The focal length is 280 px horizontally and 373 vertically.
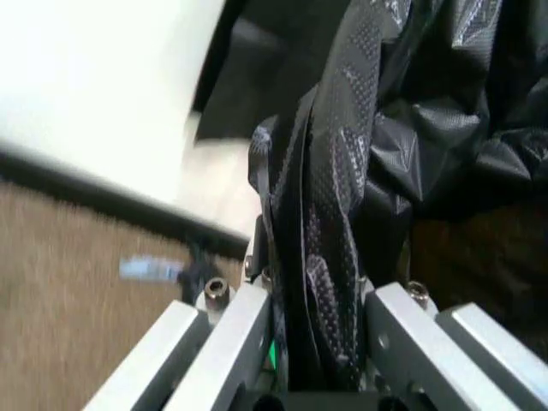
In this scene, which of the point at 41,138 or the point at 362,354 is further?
the point at 41,138

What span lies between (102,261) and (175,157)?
15.2cm

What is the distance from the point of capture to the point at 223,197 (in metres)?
0.47

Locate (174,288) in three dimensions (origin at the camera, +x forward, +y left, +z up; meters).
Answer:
(0.441, 0.153, -0.093)

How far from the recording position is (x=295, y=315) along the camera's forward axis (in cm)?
8.9

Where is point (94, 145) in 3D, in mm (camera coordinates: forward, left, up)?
(379, 242, 66)

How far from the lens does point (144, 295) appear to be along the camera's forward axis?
40.9cm

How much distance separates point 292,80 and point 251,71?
0.210 feet

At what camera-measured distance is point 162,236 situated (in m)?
0.47

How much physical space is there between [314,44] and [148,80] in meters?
0.20

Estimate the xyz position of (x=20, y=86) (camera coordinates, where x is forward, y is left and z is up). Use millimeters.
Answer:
(321, 289, 107)

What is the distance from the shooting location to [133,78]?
0.33m

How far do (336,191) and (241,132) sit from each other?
30.5 centimetres

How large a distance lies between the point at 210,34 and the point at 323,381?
1.020 ft

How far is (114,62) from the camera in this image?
0.32 metres

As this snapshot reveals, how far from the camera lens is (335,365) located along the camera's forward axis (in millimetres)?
85

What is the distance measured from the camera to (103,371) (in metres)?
0.34

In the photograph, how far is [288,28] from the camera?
0.967 ft

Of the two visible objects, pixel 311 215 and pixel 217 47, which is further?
pixel 217 47

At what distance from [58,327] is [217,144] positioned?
26.1cm

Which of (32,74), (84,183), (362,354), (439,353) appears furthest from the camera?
(84,183)

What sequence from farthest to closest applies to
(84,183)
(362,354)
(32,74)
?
(84,183) > (32,74) > (362,354)

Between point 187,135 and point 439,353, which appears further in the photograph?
point 187,135
